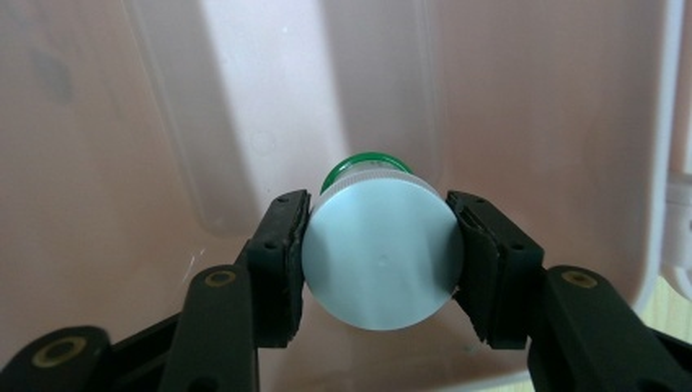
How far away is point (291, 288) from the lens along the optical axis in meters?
0.074

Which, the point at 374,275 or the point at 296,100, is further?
the point at 296,100

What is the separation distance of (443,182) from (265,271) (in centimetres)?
15.1

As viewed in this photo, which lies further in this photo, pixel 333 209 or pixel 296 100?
pixel 296 100

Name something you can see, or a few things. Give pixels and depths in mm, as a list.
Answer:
- silver-capped jar (376, 249): 79 mm

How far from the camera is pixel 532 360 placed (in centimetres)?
6.7

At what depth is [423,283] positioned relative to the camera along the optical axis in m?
0.082

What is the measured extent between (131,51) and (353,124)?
0.114 m

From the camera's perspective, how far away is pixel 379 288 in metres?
0.082

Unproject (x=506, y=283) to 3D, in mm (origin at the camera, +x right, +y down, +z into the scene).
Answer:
(31, 17, 69)

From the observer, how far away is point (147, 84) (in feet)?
0.578

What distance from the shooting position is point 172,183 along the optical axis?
0.187 metres

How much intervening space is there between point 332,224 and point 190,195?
0.140 metres

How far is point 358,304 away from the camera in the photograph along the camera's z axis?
0.084m

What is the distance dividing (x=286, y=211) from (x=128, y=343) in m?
0.042

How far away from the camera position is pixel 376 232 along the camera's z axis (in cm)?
7.8

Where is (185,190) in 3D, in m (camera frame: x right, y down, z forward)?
(-0.086, -0.003, 0.191)
